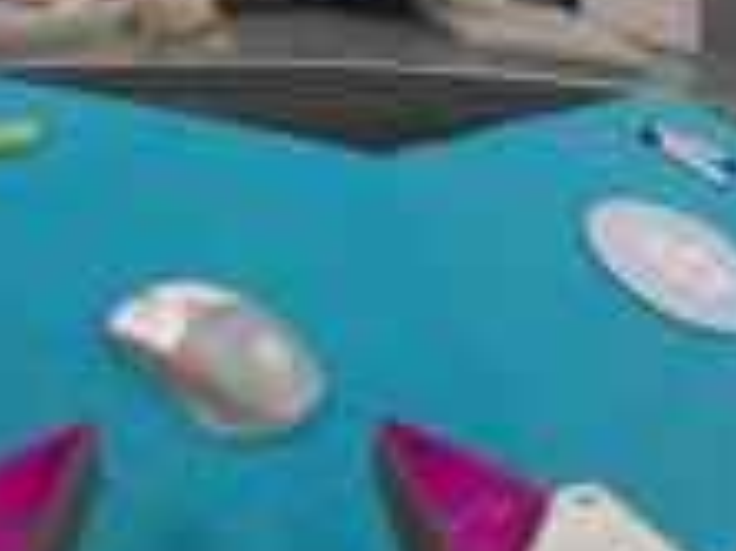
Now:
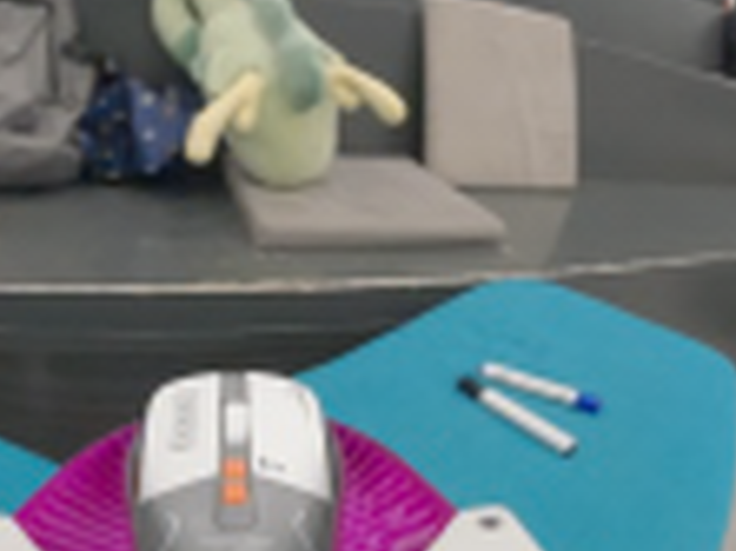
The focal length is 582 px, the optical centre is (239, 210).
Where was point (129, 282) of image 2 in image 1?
[371, 61]
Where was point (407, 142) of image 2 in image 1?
out of view
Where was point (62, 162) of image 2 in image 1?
out of view
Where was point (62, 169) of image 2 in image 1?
out of view
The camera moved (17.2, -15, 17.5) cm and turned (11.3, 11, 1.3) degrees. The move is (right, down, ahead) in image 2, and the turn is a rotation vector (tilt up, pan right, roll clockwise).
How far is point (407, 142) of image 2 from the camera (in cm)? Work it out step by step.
Same point in image 1: out of view, so can't triangulate
Estimated depth ≈ 138.1 cm
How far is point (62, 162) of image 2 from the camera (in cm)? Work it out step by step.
Same point in image 1: out of view, so can't triangulate
Estimated depth ≈ 105.8 cm
